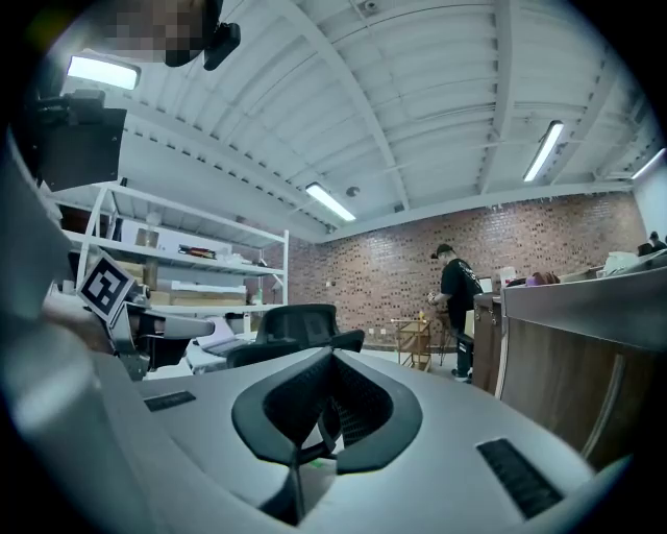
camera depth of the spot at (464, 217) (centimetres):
273.1
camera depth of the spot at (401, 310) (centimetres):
323.6
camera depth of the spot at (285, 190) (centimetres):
271.8
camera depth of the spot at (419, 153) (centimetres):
209.6
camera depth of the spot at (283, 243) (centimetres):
235.5
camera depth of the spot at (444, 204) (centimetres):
298.5
